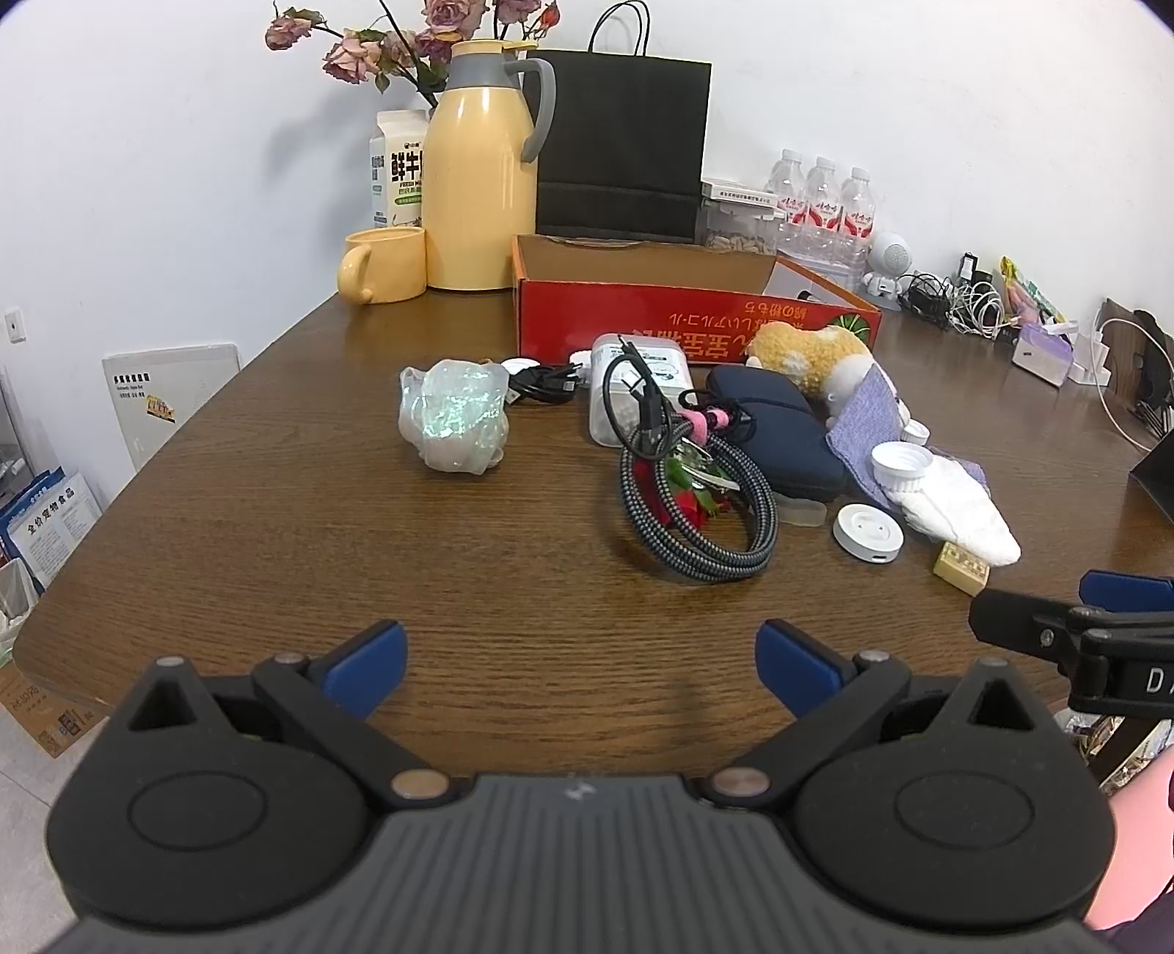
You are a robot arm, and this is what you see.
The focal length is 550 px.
Guess how far the yellow jug is from the lens. No need to be exact.
Around 52 cm.

Set the gripper width for the glittery plastic bag at (454, 402): how wide is it? No need to be exact.
Around 6 cm.

Report the point-to-point distance between the glittery plastic bag at (454, 402) and the red cardboard box at (706, 299). No need to be exact.
Around 24 cm.

If you measured from the camera, would the glittery plastic bag at (454, 402) or the red cardboard box at (706, 299) be closer?
The glittery plastic bag.

